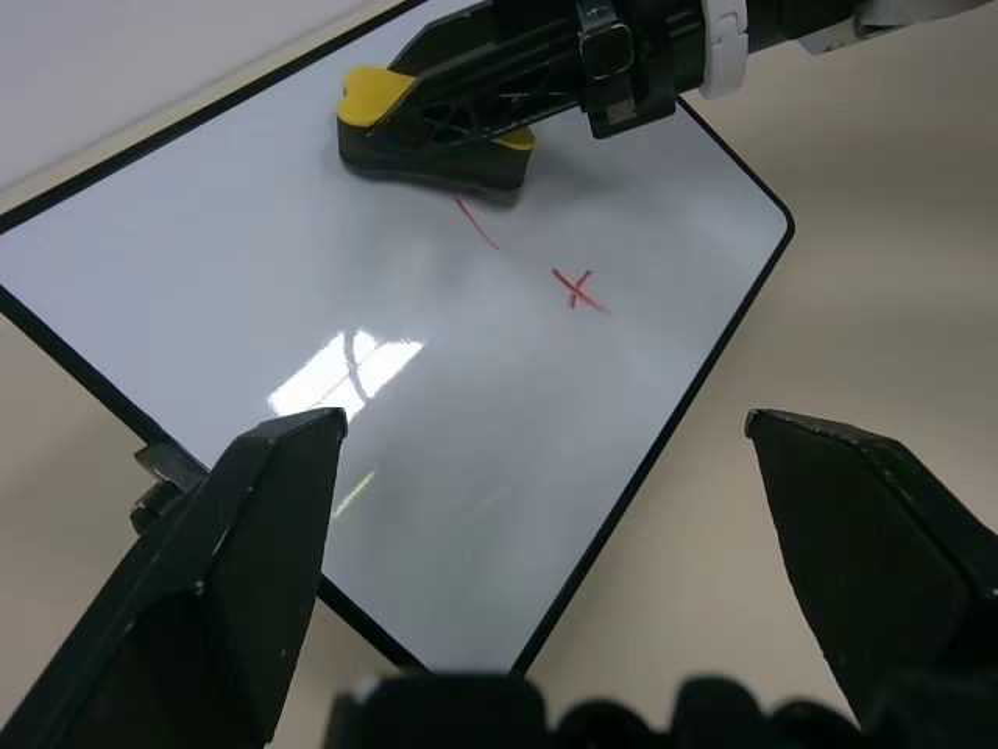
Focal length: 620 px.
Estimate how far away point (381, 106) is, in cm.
17.8
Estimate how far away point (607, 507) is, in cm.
18.0
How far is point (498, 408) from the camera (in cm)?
18.0
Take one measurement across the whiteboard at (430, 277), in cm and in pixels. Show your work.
Physical size ≈ 15.9 cm
Edges: (238, 104), (641, 468)
Size in pixels = √((641 - 238)² + (468 - 104)²) = 543 px
